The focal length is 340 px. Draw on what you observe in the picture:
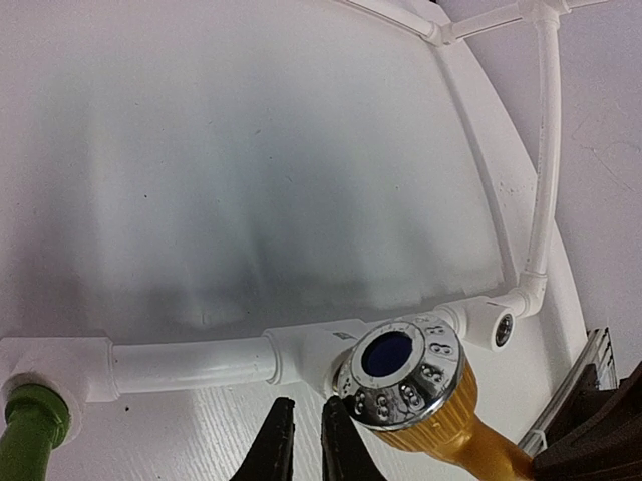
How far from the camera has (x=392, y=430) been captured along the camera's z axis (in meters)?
0.078

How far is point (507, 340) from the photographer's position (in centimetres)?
24.1

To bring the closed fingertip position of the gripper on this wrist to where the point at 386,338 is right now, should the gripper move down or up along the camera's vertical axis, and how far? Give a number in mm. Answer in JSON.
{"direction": "up", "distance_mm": 22}

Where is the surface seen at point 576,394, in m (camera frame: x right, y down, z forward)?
(0.369, 0.224, 0.342)

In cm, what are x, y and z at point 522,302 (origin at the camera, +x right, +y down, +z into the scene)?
(21.8, 7.1, 30.6)

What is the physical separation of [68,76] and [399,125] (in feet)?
1.023

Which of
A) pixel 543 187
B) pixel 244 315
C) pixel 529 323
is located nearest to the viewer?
pixel 244 315

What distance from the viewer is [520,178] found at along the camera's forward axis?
0.451 meters

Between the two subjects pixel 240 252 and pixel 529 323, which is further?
pixel 529 323

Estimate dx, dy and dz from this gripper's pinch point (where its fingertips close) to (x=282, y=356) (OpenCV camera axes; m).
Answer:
(-0.017, 0.016, 0.088)

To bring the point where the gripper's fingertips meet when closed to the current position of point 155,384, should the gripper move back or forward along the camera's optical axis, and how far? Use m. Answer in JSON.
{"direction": "forward", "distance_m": 0.056}

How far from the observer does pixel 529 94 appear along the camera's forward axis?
1.632 feet

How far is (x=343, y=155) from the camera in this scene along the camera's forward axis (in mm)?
287

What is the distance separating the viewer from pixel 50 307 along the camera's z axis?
0.152 m

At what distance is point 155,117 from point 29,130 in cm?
9.5

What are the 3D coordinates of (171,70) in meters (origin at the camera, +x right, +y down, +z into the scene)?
(-0.112, -0.130, 0.235)

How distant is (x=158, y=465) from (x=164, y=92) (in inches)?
9.93

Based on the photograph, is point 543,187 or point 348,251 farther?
point 543,187

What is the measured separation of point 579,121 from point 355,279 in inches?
19.84

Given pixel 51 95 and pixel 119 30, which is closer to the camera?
pixel 51 95

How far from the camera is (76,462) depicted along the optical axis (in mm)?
129

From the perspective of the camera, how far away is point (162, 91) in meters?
0.226

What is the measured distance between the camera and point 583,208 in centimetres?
45.3

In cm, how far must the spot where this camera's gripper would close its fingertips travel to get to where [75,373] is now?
11.4

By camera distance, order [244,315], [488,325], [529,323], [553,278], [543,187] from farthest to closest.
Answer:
[553,278] → [529,323] → [543,187] → [488,325] → [244,315]

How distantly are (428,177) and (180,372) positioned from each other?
28.7 centimetres

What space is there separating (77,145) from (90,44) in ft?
0.329
